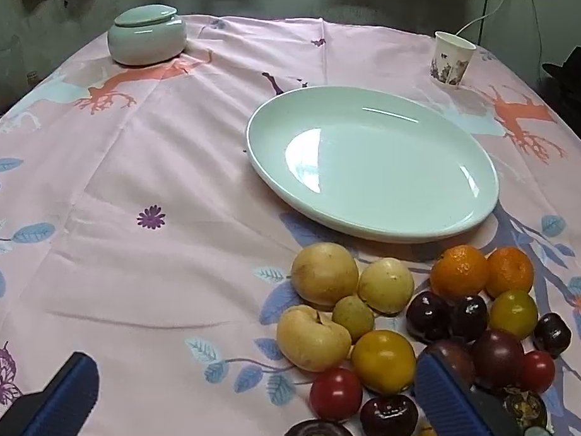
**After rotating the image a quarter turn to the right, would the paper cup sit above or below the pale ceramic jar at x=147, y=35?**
below

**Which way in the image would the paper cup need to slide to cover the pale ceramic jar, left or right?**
left

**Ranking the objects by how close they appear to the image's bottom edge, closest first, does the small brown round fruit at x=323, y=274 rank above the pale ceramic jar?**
yes

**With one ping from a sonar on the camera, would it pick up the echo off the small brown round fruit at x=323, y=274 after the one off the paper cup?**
no

